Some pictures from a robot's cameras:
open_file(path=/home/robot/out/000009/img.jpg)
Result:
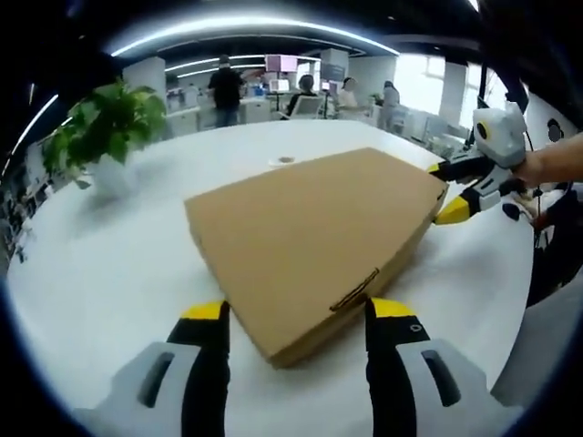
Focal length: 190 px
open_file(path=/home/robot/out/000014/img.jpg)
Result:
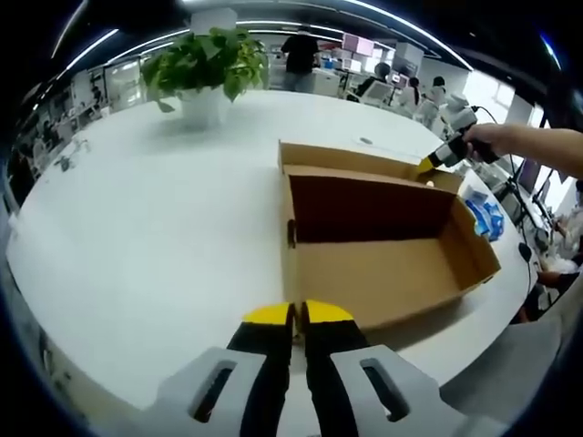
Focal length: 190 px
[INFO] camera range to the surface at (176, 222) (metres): 0.24
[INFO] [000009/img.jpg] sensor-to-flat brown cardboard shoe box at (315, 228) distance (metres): 0.13
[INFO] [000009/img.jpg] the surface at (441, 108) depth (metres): 3.19
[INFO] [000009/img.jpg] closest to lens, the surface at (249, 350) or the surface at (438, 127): surface at (249, 350)
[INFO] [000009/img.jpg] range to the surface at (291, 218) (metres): 0.13
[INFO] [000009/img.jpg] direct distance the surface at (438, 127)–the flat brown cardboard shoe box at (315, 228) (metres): 4.98
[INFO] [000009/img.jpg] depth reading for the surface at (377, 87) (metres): 4.54
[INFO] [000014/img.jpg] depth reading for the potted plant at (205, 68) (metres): 0.30
